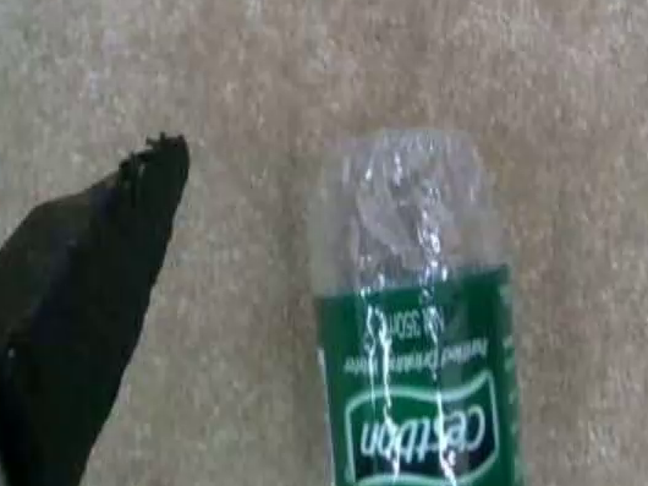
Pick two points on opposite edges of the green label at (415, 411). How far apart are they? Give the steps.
Physical size ≈ 5.4 cm
Edge pixels: (329, 419), (518, 403)
Size in the image = √((518 - 329)² + (419 - 403)²) = 190 px
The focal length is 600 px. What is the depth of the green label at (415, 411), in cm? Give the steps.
Depth = focal length · physical size / size in the image = 600 · 5.4 / 190 = 17.1 cm
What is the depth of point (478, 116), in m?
0.24
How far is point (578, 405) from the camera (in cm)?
22.4
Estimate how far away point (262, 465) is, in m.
0.21
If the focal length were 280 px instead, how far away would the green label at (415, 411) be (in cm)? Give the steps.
Depth = focal length · physical size / size in the image = 280 · 5.4 / 190 = 8.0 cm
